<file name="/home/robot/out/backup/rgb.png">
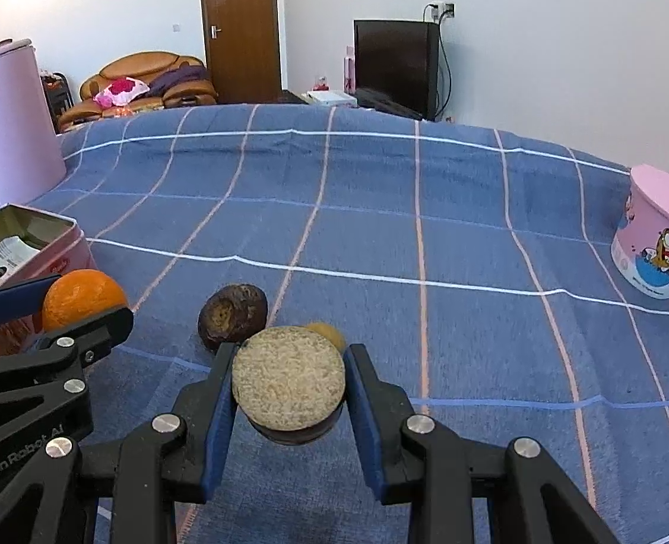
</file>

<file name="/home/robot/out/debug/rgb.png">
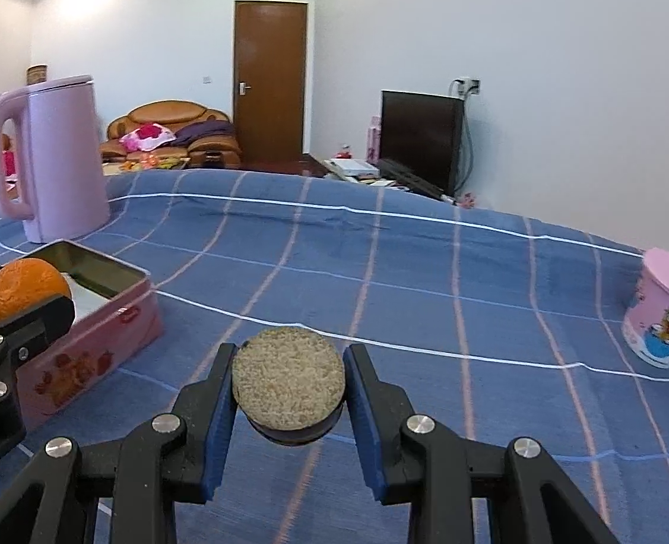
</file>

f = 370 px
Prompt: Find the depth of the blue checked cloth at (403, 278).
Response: roughly 14.1 inches

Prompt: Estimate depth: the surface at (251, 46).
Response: roughly 141.0 inches

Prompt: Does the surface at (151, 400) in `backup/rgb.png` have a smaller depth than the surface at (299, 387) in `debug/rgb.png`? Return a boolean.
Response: false

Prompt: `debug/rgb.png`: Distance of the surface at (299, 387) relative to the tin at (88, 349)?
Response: roughly 6.7 inches

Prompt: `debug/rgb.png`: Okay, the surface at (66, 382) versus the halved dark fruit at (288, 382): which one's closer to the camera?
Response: the halved dark fruit at (288, 382)

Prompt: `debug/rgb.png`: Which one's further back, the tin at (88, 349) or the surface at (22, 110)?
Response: the surface at (22, 110)

